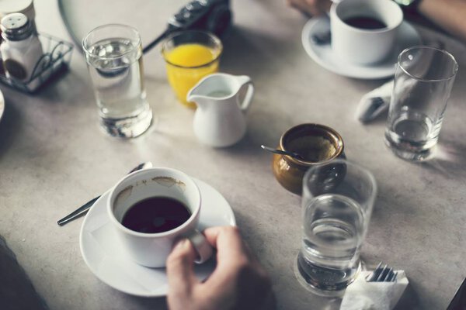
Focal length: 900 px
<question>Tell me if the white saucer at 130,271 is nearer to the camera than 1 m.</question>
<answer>Yes.</answer>
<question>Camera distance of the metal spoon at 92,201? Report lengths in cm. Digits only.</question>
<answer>89.3</answer>
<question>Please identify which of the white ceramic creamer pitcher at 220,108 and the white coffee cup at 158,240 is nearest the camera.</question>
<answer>white coffee cup</answer>
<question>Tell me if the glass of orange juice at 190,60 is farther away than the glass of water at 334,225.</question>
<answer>Yes.</answer>
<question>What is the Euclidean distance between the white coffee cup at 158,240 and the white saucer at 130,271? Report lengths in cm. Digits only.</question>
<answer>5.2</answer>
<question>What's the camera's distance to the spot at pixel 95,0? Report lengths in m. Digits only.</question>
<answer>1.170</answer>
